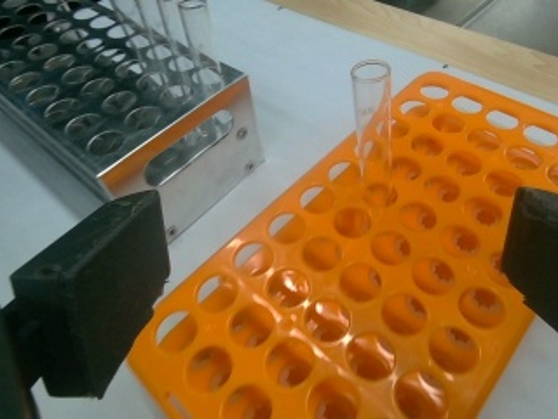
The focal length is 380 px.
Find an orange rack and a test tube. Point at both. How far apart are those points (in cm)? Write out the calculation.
Orange rack: pixel (351, 316), depth ≈ 15.6 cm
Test tube: pixel (372, 86), depth ≈ 14.1 cm
Gap across the image ≈ 9.0 cm
Depth gap = 15.6 − 14.1 = 1.5 cm
Total distance = √(gap across the image² + depth gap²) = √(9.0² + 1.5²) = 9.1 cm
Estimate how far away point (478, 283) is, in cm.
16.0
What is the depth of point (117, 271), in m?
0.07
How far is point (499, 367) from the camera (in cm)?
14.1
